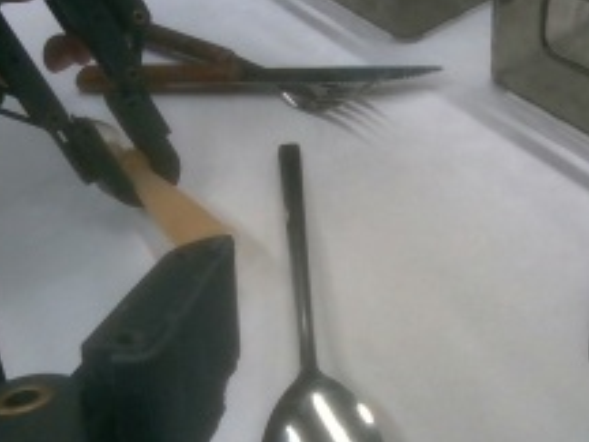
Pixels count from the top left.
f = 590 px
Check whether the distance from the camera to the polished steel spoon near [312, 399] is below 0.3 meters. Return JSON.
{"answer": true}
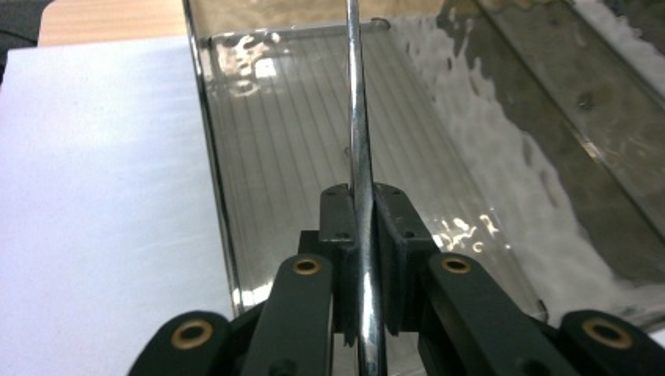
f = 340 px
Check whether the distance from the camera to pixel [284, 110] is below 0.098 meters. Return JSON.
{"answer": false}
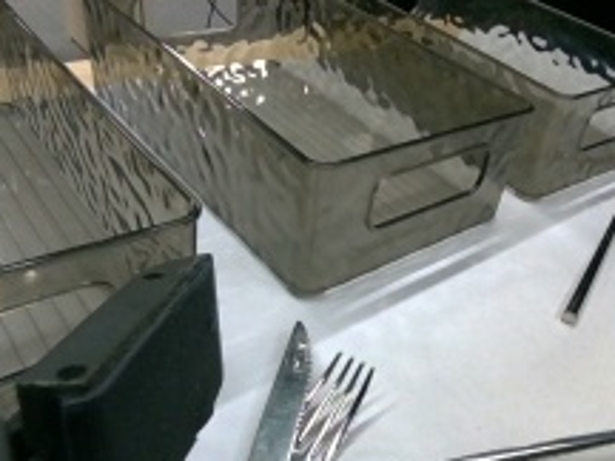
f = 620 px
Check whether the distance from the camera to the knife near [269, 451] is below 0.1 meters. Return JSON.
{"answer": false}
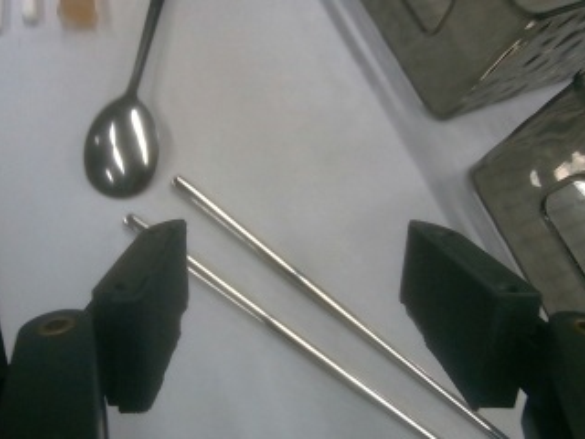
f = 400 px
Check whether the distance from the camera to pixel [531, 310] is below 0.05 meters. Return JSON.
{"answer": false}
